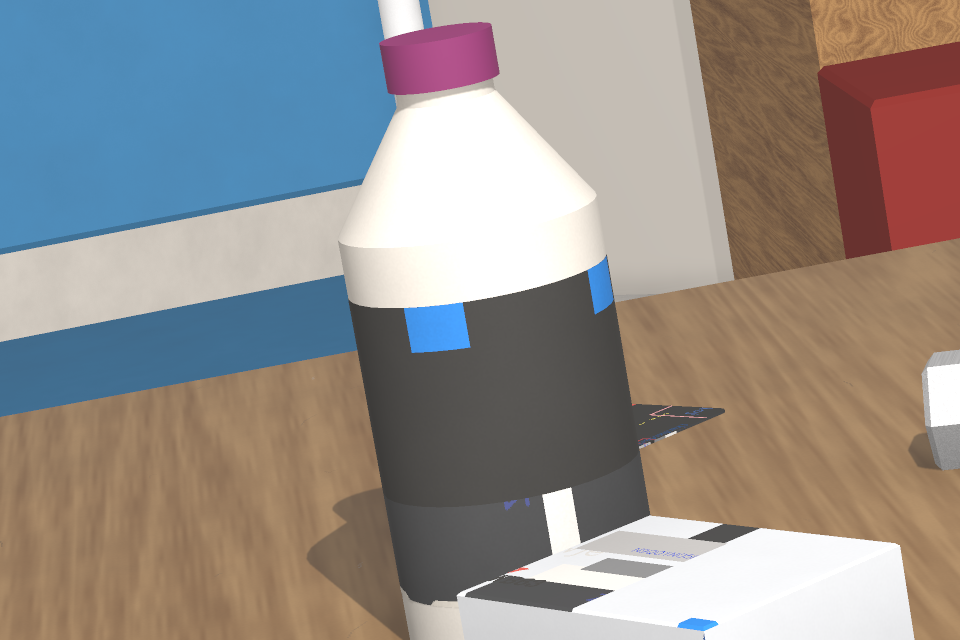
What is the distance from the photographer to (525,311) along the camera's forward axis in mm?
991

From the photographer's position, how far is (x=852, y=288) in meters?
1.395

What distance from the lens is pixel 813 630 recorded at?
92.9 centimetres

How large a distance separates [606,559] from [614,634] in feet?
0.168

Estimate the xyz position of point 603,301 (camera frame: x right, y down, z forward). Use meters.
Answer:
(0.032, -0.005, 1.010)

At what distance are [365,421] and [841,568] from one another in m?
0.404

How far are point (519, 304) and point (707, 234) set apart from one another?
145.24 inches

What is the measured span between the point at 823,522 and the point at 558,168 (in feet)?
0.486

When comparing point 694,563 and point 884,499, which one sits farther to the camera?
point 884,499

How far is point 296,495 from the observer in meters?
1.229

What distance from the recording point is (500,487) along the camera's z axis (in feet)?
3.276

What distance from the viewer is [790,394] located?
4.098 ft

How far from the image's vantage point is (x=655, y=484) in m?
1.164

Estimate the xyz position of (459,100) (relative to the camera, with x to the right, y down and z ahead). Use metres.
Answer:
(-0.005, -0.057, 1.001)

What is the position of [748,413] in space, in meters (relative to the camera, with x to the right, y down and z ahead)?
(0.086, 0.030, 1.233)

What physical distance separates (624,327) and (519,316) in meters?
0.408

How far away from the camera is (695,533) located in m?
0.989

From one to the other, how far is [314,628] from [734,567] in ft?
0.539

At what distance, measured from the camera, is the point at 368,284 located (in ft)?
3.287

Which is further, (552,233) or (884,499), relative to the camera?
(884,499)

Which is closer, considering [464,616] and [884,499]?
[464,616]
